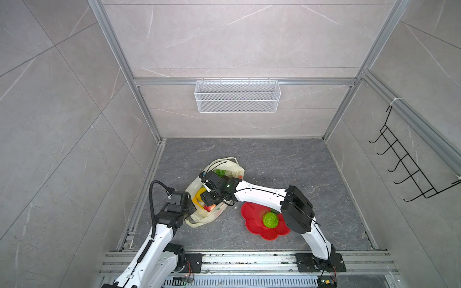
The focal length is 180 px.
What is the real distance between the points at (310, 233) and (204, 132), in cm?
92.0
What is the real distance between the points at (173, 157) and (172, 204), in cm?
54.0
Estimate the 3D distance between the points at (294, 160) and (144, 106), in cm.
96.9
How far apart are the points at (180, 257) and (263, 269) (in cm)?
35.1
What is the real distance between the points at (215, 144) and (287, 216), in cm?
78.7
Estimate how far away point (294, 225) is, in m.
0.530
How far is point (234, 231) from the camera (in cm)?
83.7
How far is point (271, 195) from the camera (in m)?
0.554
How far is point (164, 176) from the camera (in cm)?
103.8
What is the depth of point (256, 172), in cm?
105.5
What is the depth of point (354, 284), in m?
0.707
